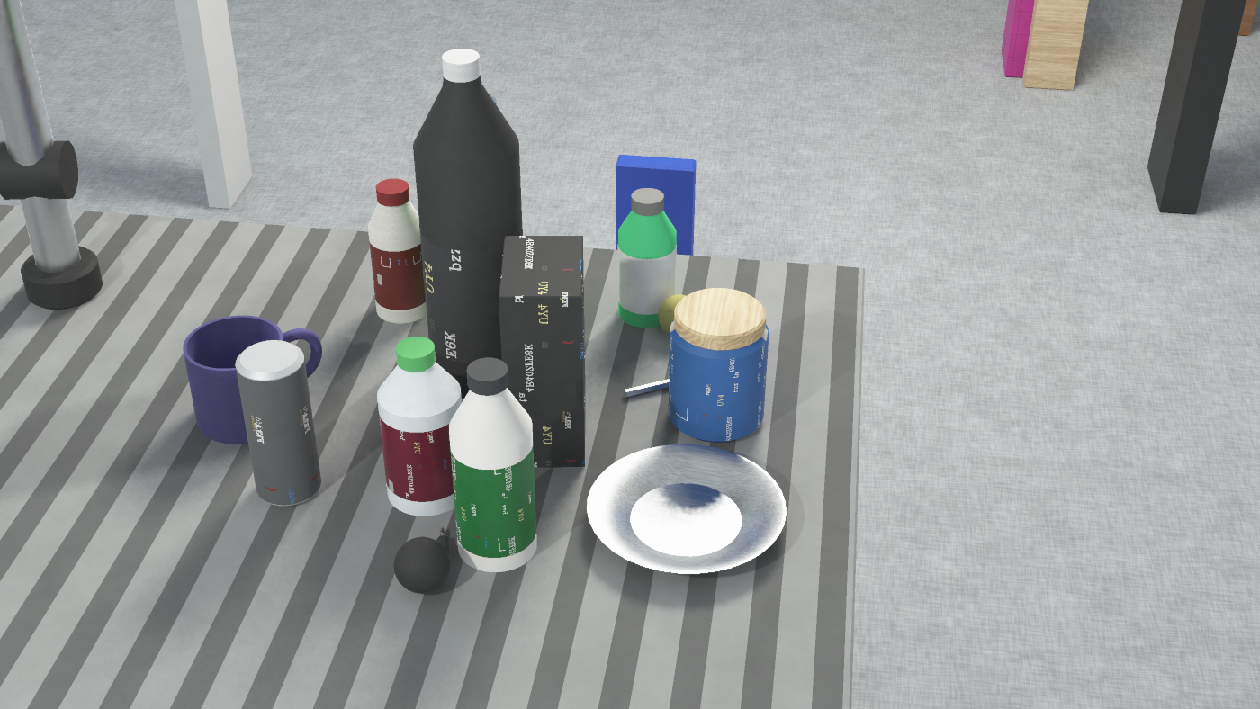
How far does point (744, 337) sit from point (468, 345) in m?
0.25

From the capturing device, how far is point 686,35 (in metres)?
3.81

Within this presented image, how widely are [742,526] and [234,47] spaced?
278.9 cm

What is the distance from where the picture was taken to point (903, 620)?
219.7cm

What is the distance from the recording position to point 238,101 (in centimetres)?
311.4

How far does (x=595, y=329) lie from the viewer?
5.011 feet

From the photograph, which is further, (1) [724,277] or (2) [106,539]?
(1) [724,277]

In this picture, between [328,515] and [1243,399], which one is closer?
[328,515]

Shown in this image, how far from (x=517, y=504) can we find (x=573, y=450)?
13.6 cm

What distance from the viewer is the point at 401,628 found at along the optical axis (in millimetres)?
1199

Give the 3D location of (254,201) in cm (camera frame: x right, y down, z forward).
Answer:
(-73.6, -30.0, 314.6)

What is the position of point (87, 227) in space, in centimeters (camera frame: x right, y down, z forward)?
(-56.8, -13.3, 168.2)

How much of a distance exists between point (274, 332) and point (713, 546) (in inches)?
16.91

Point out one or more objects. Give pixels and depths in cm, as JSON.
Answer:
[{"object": "can", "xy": [279, 422], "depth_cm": 126.0}]

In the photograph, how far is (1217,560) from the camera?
229.9 cm

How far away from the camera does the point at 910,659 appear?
7.007 feet

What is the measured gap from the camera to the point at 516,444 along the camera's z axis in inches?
46.75

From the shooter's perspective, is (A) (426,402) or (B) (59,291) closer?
(A) (426,402)
